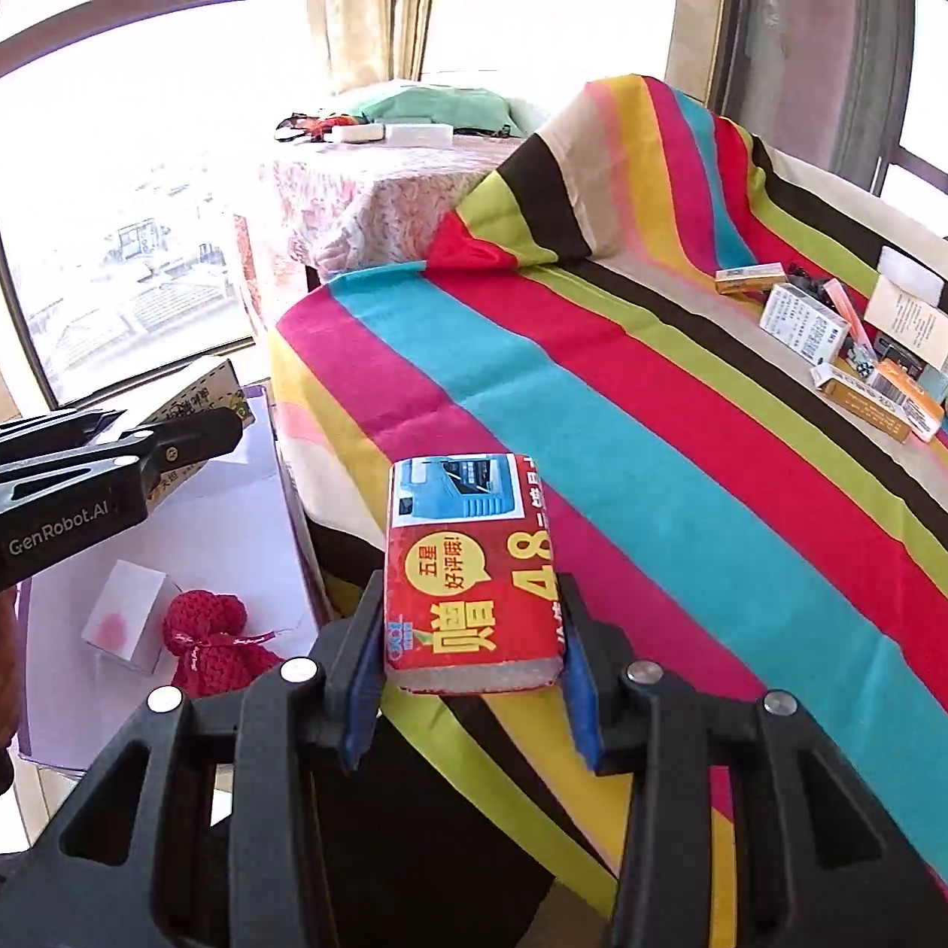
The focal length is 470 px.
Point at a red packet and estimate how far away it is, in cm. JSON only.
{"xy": [472, 612], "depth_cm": 9.6}
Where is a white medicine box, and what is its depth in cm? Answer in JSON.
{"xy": [134, 599], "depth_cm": 30.0}
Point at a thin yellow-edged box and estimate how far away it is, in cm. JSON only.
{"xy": [849, 392], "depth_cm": 23.1}
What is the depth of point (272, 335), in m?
0.239
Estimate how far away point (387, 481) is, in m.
0.160
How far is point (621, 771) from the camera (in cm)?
6.3
